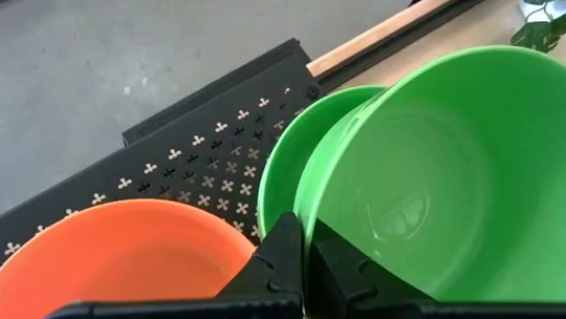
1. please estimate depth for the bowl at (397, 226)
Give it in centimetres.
15.0
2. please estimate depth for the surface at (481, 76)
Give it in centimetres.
12.0
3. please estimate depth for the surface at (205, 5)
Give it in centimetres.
134.6
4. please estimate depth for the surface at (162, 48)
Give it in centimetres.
126.7
